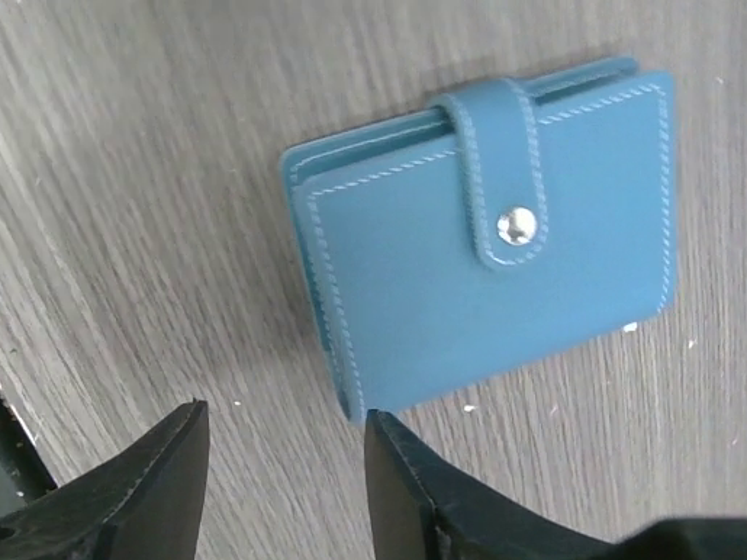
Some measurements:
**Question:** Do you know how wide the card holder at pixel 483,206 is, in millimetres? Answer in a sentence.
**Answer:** Width-wise, the card holder at pixel 483,206 comes in at 106 millimetres.

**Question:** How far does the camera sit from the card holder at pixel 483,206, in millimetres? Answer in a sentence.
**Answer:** The range from the camera to the card holder at pixel 483,206 is 156 millimetres.

